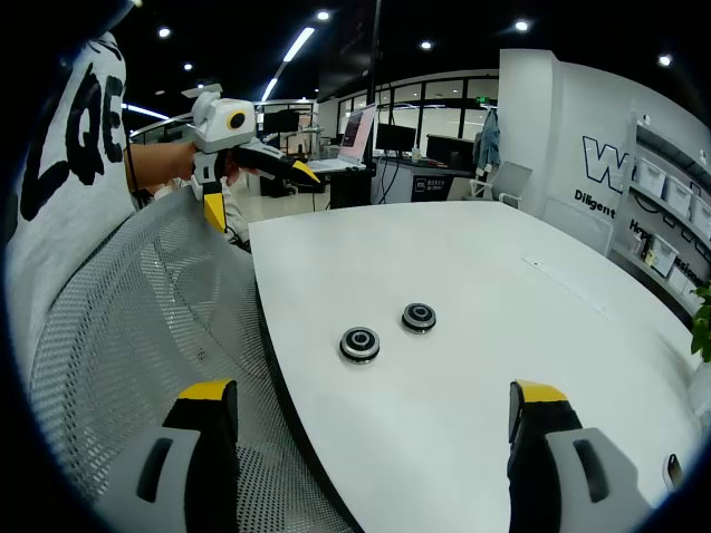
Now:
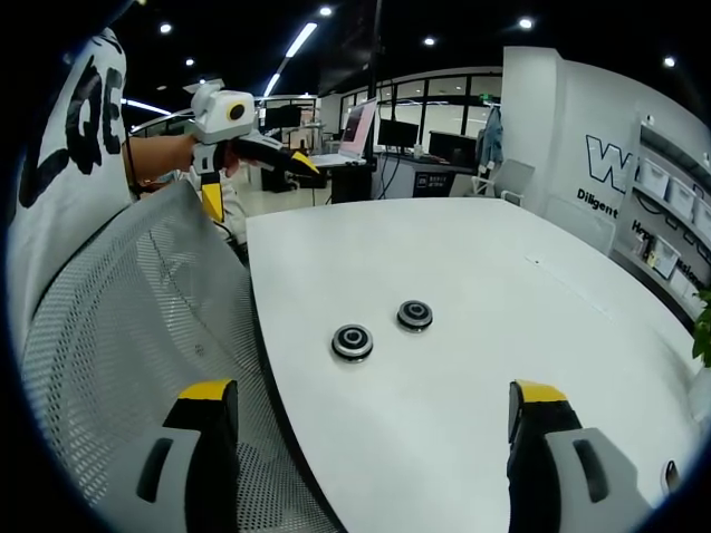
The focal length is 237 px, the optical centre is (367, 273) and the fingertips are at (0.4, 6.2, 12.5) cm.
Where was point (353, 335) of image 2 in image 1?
[360, 337]
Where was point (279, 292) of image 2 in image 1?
[284, 297]
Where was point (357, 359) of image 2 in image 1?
[365, 360]
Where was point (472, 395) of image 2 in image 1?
[475, 394]
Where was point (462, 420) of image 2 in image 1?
[466, 419]
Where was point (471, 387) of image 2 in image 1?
[473, 387]
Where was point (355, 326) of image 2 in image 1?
[362, 328]
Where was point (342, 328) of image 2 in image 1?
[349, 330]
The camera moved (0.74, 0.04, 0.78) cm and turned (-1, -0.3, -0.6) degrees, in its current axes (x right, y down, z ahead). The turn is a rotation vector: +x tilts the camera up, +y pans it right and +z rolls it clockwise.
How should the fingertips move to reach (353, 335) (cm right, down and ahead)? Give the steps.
Match in image 1: (360, 337)
Lens distortion: small
Corrected for the turn = (360, 337) rotated by (1, 0.3, 0.6) degrees = (361, 333)
Disparity in x = 361 - 353 = 8 px, too small to triangulate
Depth ≈ 24.5 cm
Right of the camera ≈ -1.5 cm
Down from the camera ≈ 6.6 cm
From the fingertips = (right, down, depth) - fingertips = (-1.5, 6.6, 24.5) - (0.4, 6.2, 12.5) = (-1.9, 0.4, 12.0) cm
Between the fingers? no
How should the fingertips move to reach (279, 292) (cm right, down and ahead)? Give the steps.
Match in image 1: (284, 297)
Lens distortion: small
Corrected for the turn = (284, 297) rotated by (1, 0.3, 0.6) degrees = (285, 292)
Disparity in x = 285 - 279 = 6 px, too small to triangulate
Depth ≈ 32.4 cm
Right of the camera ≈ -12.6 cm
Down from the camera ≈ 2.8 cm
From the fingertips = (right, down, depth) - fingertips = (-12.6, 2.8, 32.4) - (0.4, 6.2, 12.5) = (-13.0, -3.4, 19.9) cm
Between the fingers? no
